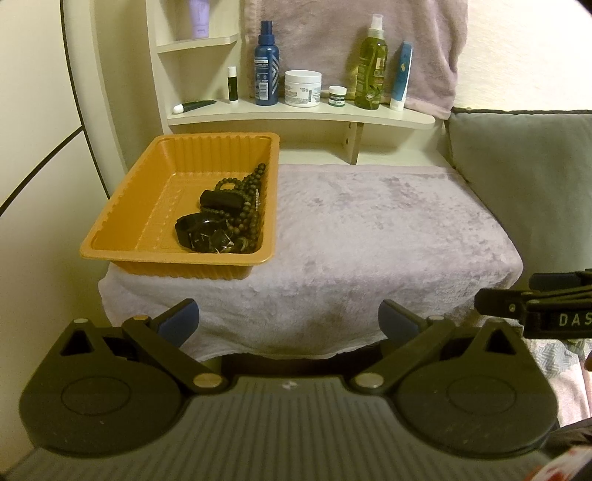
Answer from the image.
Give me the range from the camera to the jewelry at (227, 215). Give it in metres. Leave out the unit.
0.351
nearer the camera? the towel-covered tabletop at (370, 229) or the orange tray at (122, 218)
orange tray
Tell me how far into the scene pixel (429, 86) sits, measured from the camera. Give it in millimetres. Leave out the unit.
453
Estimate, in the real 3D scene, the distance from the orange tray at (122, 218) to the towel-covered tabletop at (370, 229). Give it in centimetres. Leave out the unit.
34.2
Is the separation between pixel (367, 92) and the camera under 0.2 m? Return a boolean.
false
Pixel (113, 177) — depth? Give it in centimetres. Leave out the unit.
54.5
